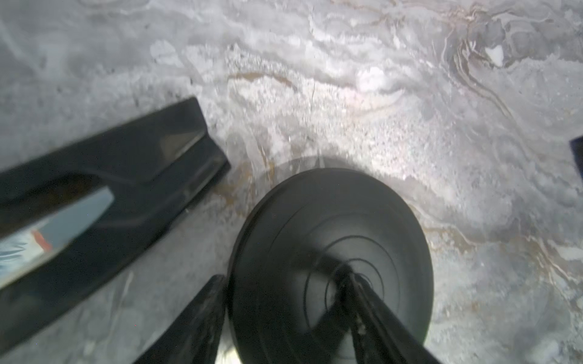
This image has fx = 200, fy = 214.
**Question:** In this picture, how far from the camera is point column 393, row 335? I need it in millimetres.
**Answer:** Looks like 61 mm.

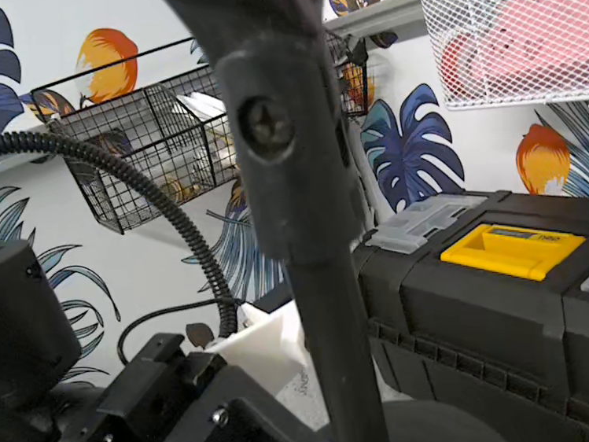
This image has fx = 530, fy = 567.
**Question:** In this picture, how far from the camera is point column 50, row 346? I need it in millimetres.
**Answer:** Looks like 259 mm.

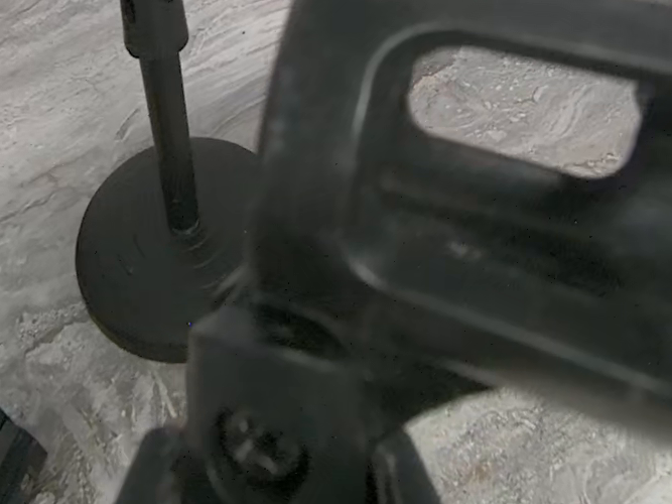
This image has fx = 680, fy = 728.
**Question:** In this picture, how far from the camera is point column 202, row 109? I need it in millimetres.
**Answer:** Looks like 404 mm.

